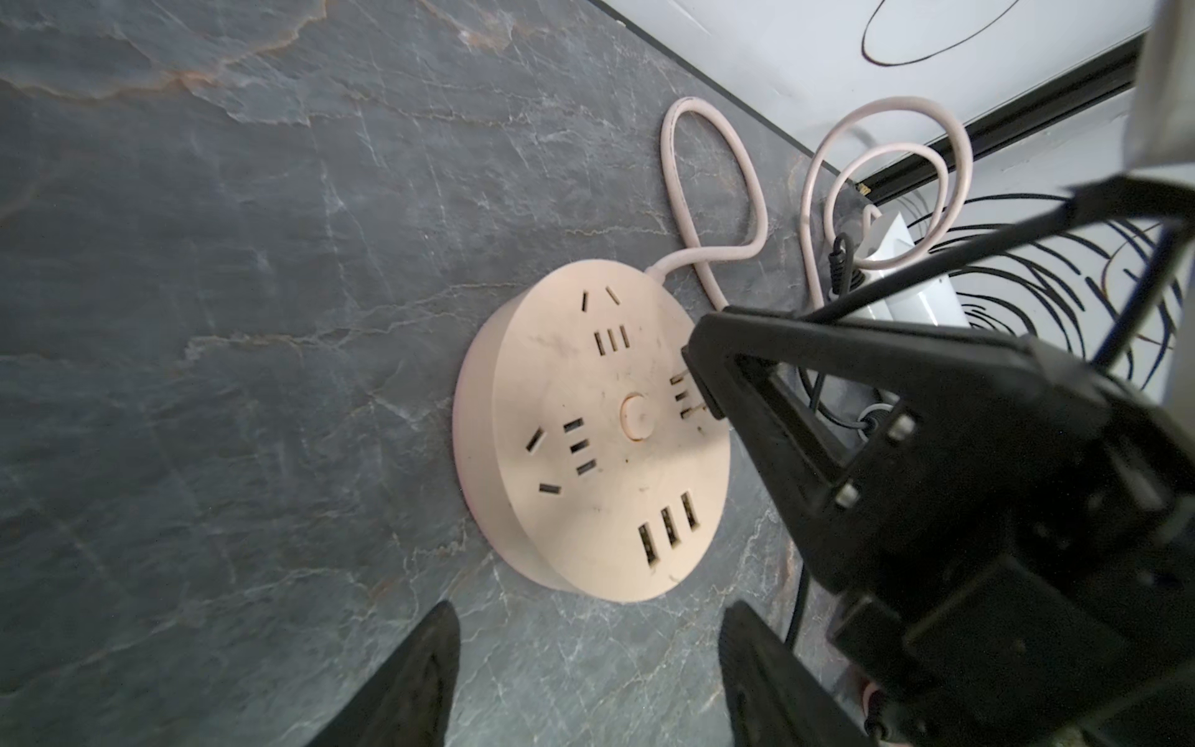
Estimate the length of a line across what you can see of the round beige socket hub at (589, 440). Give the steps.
Real size ≈ 9.7 cm
Edge pixels: (536, 284), (643, 599)
Size in the image = sqrt((643 - 536)^2 + (599 - 284)^2) = 333 px
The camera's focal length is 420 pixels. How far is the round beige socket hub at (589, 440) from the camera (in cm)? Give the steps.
Depth = focal length * real size / size in the image = 420 * 9.7 / 333 = 12.2 cm
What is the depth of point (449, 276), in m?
0.143
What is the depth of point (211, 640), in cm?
9.1
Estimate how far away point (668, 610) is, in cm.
17.6
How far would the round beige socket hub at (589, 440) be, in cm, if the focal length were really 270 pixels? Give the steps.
Depth = focal length * real size / size in the image = 270 * 9.7 / 333 = 7.9 cm
